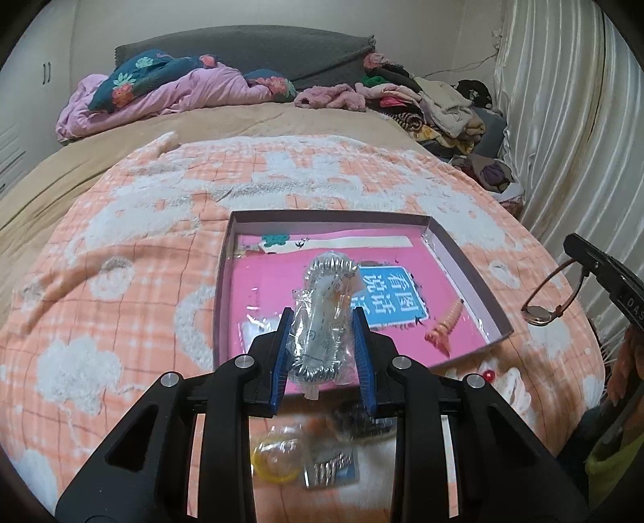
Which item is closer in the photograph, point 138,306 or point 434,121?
point 138,306

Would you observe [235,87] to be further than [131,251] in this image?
Yes

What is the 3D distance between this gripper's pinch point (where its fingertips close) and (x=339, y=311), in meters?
0.020

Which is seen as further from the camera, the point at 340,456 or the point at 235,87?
the point at 235,87

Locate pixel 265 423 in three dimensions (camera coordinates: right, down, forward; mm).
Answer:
(-44, 132, 160)

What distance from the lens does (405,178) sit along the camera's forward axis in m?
0.572

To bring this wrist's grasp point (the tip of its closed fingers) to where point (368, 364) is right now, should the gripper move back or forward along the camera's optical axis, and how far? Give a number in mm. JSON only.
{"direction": "back", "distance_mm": 53}

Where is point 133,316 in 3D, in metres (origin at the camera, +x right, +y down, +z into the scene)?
(-0.199, 0.064, 0.202)

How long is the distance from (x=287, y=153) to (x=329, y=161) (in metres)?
0.106

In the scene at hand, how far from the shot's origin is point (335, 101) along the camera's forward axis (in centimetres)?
122.7

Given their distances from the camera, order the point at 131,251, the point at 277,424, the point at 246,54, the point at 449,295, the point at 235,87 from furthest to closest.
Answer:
the point at 246,54, the point at 235,87, the point at 449,295, the point at 131,251, the point at 277,424

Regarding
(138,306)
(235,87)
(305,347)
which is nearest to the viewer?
(305,347)

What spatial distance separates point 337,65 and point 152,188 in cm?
180.8

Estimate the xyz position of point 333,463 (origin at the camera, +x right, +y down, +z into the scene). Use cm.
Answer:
(0.8, 14.9, 13.2)

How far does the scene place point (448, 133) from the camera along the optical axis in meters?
1.395

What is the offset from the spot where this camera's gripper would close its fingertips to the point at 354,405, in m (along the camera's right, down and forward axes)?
(0.025, 0.080, 0.033)

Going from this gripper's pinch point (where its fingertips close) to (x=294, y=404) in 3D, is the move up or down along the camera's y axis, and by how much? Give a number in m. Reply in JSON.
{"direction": "down", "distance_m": 0.086}

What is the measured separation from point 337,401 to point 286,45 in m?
2.095

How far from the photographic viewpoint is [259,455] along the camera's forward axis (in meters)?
0.128

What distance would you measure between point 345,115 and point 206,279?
114.8 cm

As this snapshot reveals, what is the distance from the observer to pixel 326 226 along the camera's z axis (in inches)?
13.38

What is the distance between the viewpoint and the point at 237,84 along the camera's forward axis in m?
1.061

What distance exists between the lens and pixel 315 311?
0.111 m

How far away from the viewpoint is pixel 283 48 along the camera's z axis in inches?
53.67

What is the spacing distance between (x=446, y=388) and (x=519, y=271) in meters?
0.437

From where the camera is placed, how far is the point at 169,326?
205 mm

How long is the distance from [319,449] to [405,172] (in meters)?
0.631
